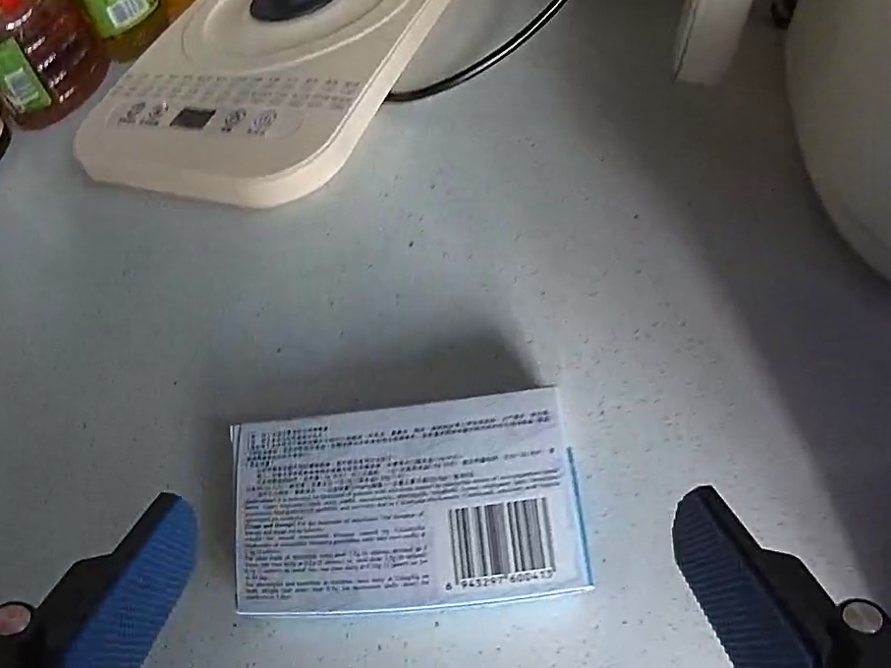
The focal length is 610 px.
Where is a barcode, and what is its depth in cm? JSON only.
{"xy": [495, 540], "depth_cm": 16.2}
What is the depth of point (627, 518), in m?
0.180
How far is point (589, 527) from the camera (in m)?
0.180
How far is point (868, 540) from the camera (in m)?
0.158
